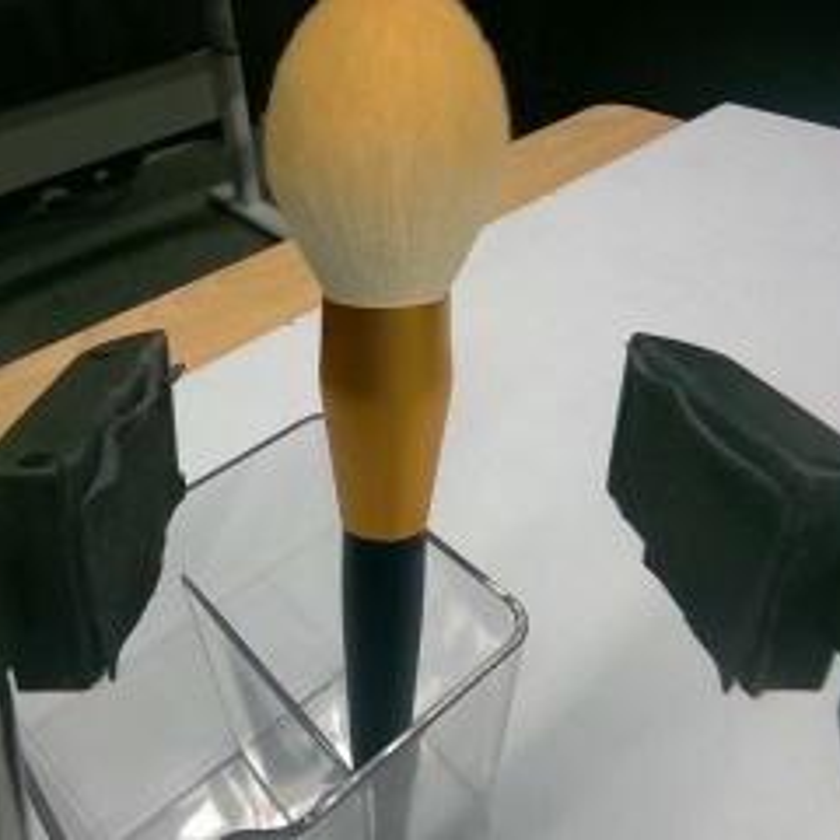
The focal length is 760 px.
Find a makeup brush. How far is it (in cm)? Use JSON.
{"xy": [386, 124], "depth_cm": 11.0}
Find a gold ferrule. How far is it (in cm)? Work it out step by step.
Pixel: (386, 344)
Endpoints: (327, 418), (442, 418)
Apparent size = 442 - 327 = 115 px
True size ~ 2.1 cm
Distance from the camera = focal length * true size / apparent size = 760 * 2.1 / 115 = 13.9 cm
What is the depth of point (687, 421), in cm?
8.9
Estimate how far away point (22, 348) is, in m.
1.571
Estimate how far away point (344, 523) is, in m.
0.147
